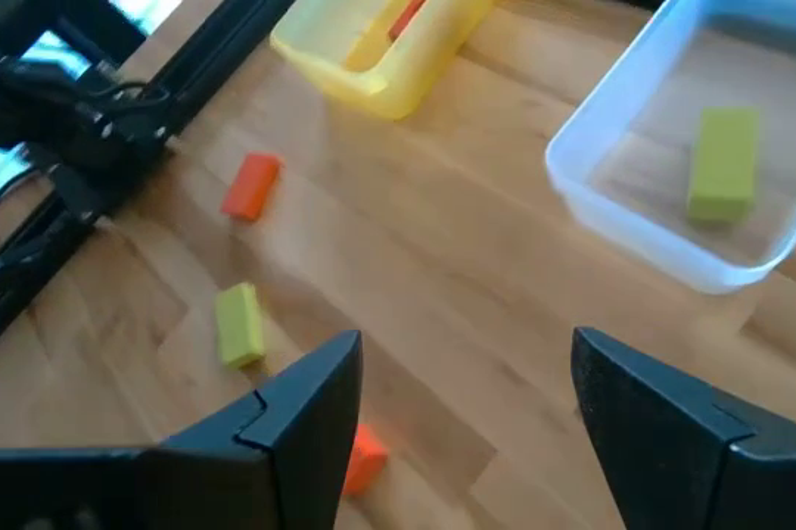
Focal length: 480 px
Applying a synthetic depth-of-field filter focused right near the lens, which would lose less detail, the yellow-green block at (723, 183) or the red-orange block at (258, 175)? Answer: the yellow-green block
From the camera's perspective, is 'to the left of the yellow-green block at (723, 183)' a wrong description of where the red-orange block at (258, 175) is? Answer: no
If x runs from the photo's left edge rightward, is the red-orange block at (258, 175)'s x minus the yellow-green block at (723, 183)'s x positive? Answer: no
